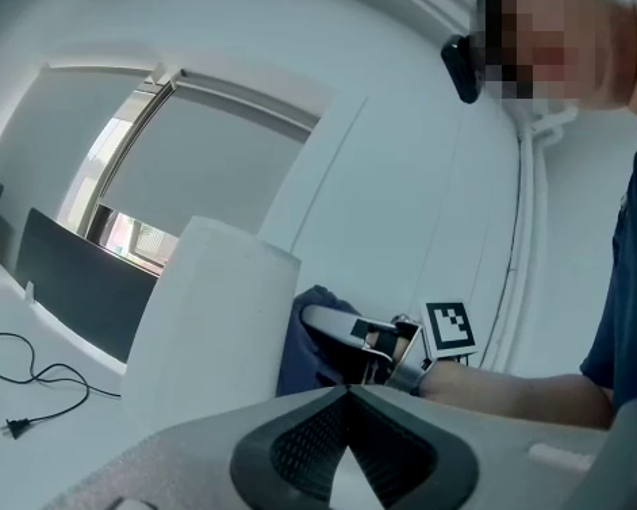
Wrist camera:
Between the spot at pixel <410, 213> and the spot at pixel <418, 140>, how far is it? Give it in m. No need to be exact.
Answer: 0.34m
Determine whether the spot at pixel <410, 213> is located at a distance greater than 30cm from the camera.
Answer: Yep
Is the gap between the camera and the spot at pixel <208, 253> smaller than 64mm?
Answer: Nope
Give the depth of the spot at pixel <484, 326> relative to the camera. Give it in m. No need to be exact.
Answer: 0.67m
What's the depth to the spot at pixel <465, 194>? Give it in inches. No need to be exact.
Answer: 29in
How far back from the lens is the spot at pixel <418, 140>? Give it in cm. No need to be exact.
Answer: 73cm
